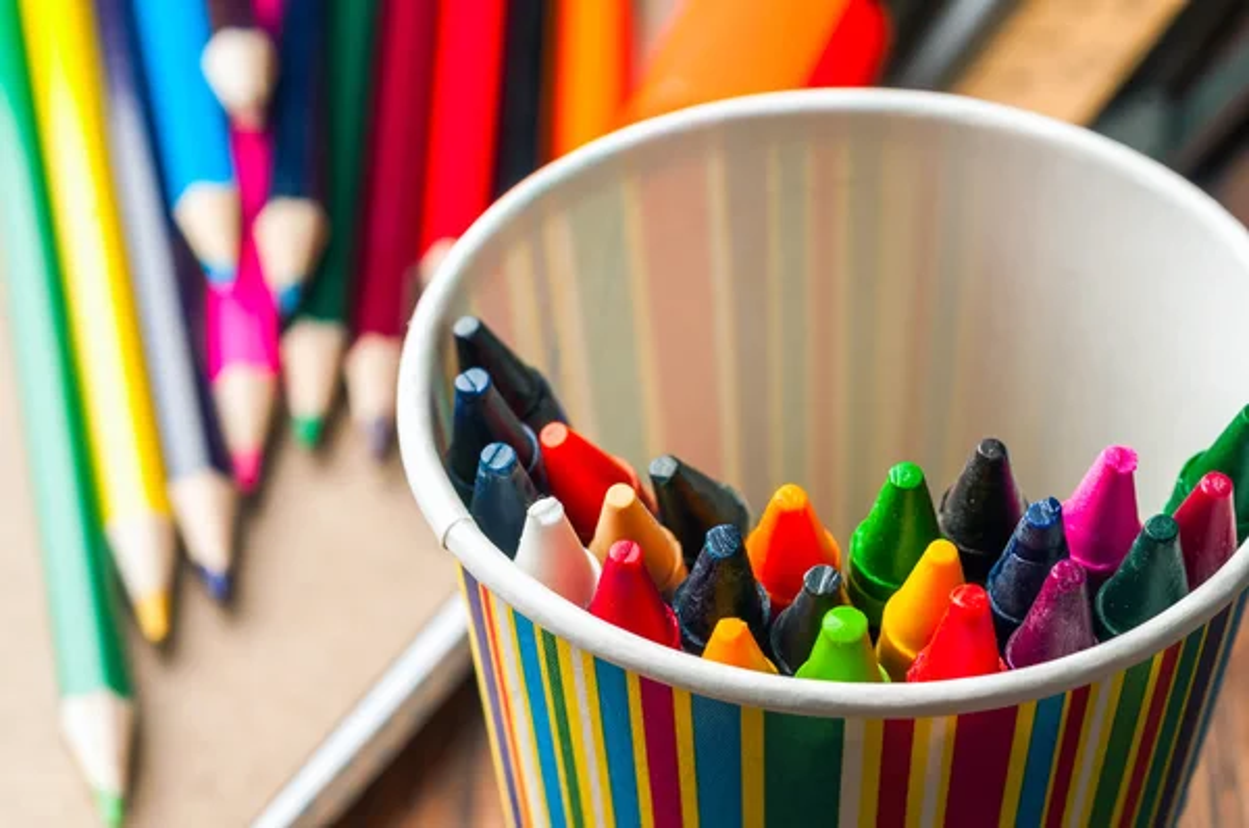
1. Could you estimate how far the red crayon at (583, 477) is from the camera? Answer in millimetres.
206 millimetres
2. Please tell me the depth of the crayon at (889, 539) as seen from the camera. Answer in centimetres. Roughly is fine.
20 centimetres
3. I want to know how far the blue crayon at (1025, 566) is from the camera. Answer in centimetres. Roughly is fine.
19 centimetres
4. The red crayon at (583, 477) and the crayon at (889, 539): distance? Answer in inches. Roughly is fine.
1 inch
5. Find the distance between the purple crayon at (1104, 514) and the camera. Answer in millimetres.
197 millimetres
